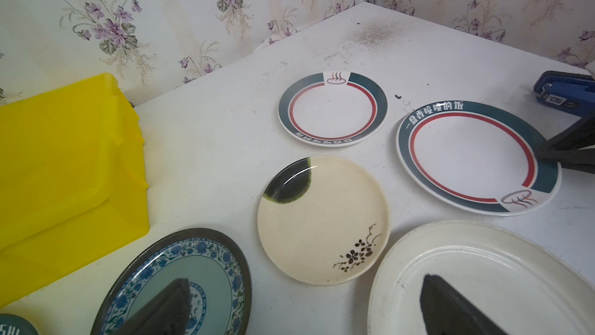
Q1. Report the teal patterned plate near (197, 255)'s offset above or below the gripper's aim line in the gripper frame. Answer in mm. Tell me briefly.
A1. Go 128 millimetres down.

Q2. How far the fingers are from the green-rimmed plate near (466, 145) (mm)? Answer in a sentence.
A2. The green-rimmed plate near (466, 145) sits 334 millimetres from the gripper's fingertips.

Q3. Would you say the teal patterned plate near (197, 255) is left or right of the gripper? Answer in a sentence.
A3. Relative to the end effector, the teal patterned plate near (197, 255) falls on the left.

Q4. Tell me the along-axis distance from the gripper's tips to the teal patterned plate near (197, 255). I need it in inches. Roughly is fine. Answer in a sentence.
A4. The gripper's remaining advance to be level with the teal patterned plate near (197, 255) is 5 inches.

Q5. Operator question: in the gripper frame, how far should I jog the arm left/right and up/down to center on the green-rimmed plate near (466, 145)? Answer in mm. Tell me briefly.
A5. Shift 227 millimetres to the right and 53 millimetres down.

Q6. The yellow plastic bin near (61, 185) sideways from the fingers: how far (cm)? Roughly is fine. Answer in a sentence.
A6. The TCP must translate sideways to align with the yellow plastic bin near (61, 185), by 36 centimetres to the left.

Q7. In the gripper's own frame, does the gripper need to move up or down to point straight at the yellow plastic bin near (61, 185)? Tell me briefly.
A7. Move down.

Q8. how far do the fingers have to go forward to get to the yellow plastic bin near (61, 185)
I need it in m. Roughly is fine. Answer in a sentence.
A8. Ignoring sideways offset, the yellow plastic bin near (61, 185) is ahead of the fingertips along the tool axis by 0.24 metres.

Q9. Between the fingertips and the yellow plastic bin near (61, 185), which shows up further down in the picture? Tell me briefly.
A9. In the picture, the fingertips appear further down.

